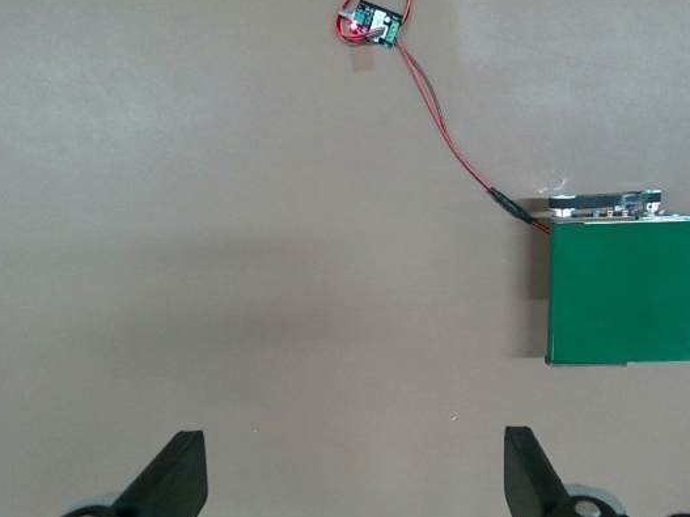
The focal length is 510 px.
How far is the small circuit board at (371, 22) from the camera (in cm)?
53.2
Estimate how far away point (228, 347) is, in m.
0.619
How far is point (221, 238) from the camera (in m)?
0.592
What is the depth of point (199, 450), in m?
0.145
